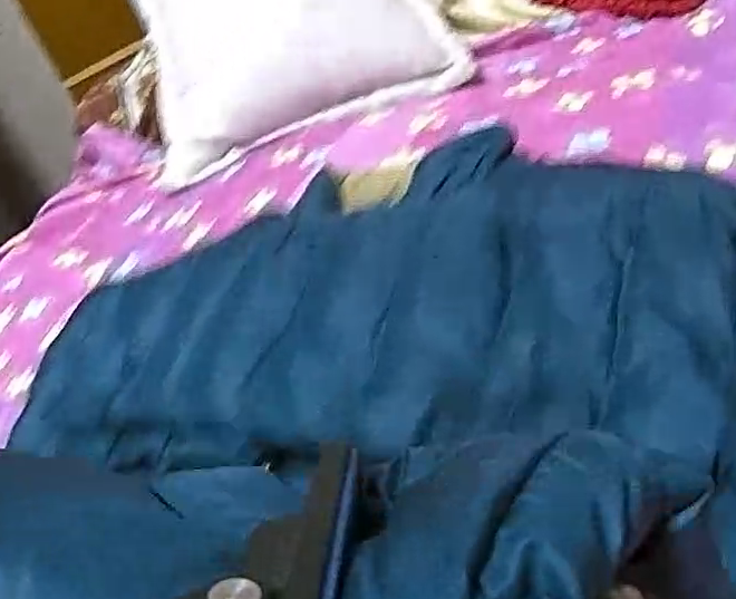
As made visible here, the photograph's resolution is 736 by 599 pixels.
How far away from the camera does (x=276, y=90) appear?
2.714 feet

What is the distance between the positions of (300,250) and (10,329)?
534 mm

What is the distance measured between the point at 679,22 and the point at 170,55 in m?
0.692

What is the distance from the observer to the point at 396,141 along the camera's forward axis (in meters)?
0.684

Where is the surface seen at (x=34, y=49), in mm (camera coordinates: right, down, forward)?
(-857, -626, 1508)

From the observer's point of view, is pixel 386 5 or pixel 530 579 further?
pixel 386 5

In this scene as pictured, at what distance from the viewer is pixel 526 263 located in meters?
0.334

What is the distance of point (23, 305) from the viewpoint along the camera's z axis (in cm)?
78.6

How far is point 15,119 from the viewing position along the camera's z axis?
1703 millimetres

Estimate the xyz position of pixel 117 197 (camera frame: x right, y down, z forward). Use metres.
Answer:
(-0.373, -0.149, 0.961)

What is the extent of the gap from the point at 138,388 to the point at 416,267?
0.195 m

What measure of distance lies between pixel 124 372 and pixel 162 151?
659mm

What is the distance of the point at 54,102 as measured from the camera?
1.609 metres

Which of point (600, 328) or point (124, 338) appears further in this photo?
point (124, 338)

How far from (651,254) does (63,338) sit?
45.5 cm

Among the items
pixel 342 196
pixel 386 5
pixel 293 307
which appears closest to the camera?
pixel 293 307

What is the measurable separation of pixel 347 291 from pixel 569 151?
0.849 feet

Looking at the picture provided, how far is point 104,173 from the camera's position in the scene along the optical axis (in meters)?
1.048

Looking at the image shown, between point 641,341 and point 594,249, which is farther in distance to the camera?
point 594,249

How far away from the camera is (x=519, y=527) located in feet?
0.309

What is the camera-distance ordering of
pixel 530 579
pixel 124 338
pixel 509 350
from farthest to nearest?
1. pixel 124 338
2. pixel 509 350
3. pixel 530 579

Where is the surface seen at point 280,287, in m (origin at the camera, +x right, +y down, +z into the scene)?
(-0.052, -0.007, 0.402)

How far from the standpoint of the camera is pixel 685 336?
26.4 cm
